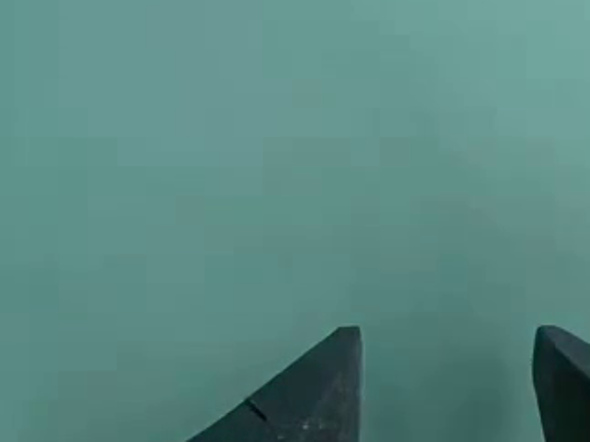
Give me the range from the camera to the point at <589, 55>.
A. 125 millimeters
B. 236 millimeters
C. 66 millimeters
A. 125 millimeters
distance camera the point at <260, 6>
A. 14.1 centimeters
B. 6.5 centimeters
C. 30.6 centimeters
A. 14.1 centimeters
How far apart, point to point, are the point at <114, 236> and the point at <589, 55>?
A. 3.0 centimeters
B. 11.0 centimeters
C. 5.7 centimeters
B. 11.0 centimeters
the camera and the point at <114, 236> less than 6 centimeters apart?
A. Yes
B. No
B. No
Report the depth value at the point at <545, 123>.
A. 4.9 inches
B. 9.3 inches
A. 4.9 inches
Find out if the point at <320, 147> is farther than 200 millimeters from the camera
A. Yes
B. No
B. No
